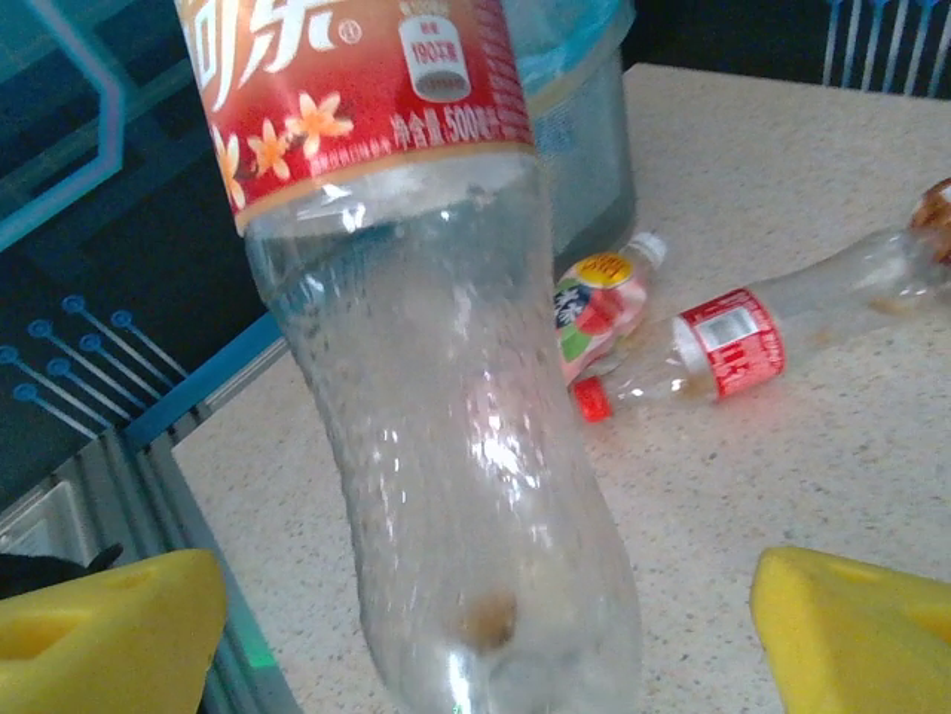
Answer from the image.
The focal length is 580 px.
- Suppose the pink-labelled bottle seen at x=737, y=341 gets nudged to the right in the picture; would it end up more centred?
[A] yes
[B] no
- B
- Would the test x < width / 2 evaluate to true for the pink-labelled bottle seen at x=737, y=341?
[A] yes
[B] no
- B
